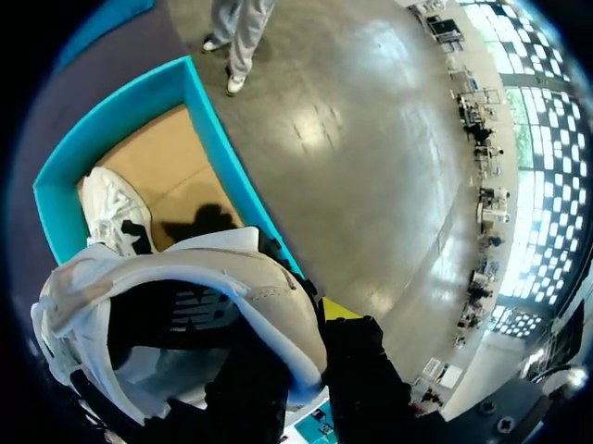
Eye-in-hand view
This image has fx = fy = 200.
[request] What's the additional depth of pixel (410, 153) compared with pixel (289, 95)? Give it in cm.
[reply] 96
[request] Distance from pixel (289, 95) to pixel (405, 236)? Give it in cm.
[reply] 202
[request] What depth does the camera see pixel (184, 195) at? Give it in cm.
[reply] 29
[request] Which sits closer to the camera, pixel (405, 343) or pixel (282, 106), in this frame?
[reply] pixel (282, 106)
[request] What distance separates pixel (456, 176) from the camera? Give it in cm.
[reply] 346
